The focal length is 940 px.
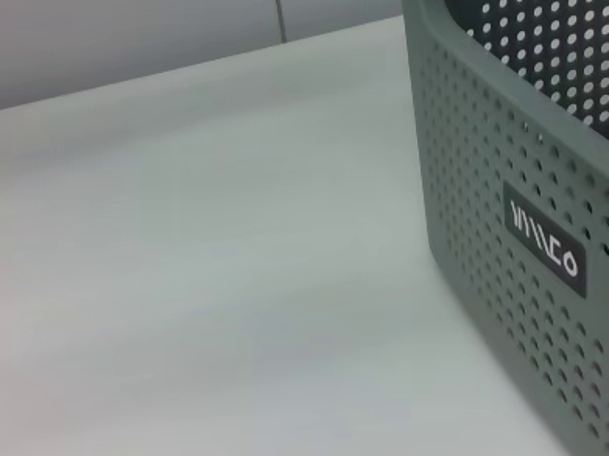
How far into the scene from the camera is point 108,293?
1.722 feet

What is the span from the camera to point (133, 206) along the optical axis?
1.963ft

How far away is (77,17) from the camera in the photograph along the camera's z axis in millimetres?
755

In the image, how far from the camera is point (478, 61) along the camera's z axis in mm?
327

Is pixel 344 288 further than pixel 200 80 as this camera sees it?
No

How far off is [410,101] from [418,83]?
0.244 m

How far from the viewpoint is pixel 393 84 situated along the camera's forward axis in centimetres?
68.8

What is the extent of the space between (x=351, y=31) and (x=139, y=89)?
180 mm

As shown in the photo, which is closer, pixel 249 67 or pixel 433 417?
pixel 433 417

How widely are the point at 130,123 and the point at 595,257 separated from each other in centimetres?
46.3

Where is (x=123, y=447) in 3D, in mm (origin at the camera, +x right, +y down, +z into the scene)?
(-81, 99, 427)

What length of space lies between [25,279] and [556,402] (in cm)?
31.8

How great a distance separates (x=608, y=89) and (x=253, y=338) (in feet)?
0.811

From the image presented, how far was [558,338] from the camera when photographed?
13.53 inches

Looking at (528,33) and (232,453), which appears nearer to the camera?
(232,453)

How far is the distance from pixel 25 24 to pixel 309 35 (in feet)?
0.755

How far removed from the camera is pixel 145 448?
424 mm

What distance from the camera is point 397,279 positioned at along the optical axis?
1.633 ft

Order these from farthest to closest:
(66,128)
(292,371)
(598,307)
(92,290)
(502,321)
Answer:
(66,128) > (92,290) > (292,371) > (502,321) > (598,307)

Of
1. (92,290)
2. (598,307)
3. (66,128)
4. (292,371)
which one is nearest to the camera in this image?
(598,307)

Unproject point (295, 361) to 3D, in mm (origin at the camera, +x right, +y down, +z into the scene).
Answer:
(-5, 65, 457)

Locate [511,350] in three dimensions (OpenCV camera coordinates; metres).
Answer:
(0.087, 0.051, 0.393)

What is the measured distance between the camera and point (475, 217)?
38.6cm
